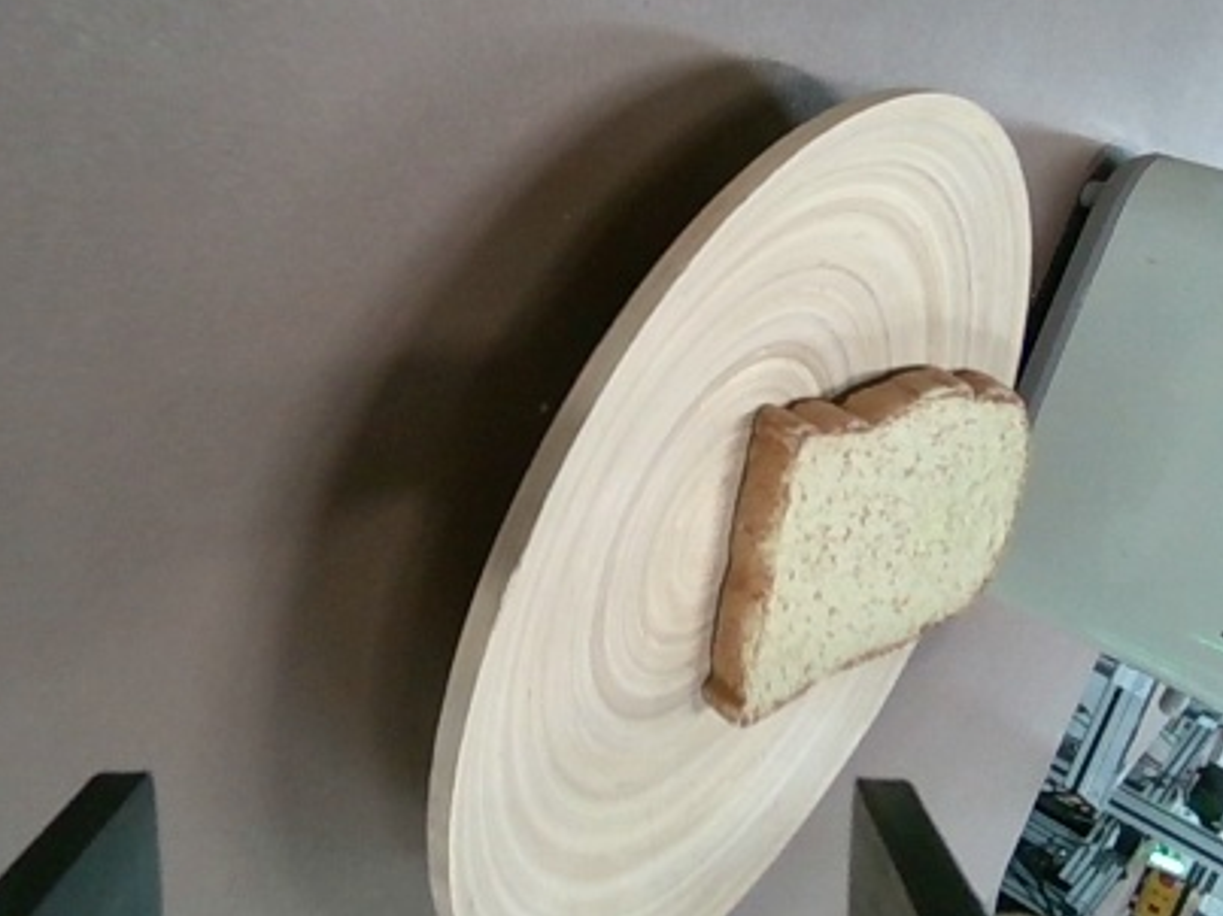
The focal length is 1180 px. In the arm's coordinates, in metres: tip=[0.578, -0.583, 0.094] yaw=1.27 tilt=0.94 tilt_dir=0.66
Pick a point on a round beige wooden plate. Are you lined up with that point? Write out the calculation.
Round beige wooden plate: at (605, 814)
Where the gripper would land if lowered straight down: (124, 552)
Gap right in the picture ≈ 0.112 m
Gap up in the picture ≈ -0.165 m
Picture right, in the arm's axes = (cos(yaw), sin(yaw)) = (cos(1.27), sin(1.27)) = (0.296, 0.955)
Picture up, in the arm's axes = (-sin(yaw), cos(yaw)) = (-0.955, 0.296)
Move = gap right × picture right + gap up × picture up = 0.112 × (0.296, 0.955) + (-0.165) × (-0.955, 0.296) = (0.191, 0.058) m
Goal = tip + move = (0.578, -0.583) + (0.191, 0.058) = (0.769, -0.525) m
Length of the move = √(0.191² + 0.058²) = 0.200 m
Lined up (within 0.02 m)? 0.200 ≥ 0.02, so no
